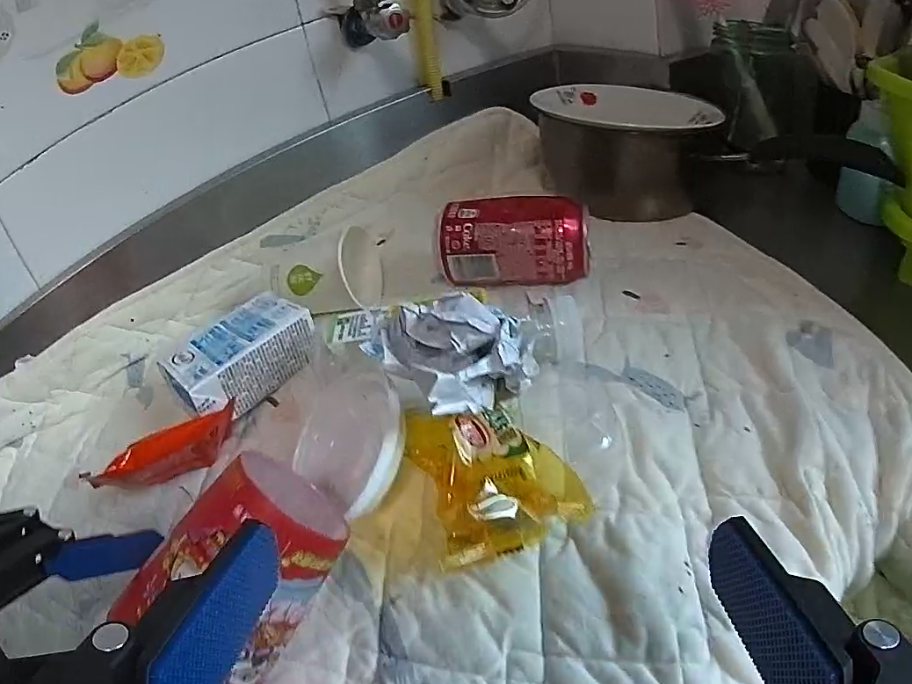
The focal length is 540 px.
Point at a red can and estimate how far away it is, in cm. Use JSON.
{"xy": [517, 240], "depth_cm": 37.7}
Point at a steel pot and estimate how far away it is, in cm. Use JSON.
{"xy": [614, 141], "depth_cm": 41.8}
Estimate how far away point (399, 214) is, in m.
0.527
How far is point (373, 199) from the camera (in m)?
0.518
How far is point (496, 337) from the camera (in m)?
0.241
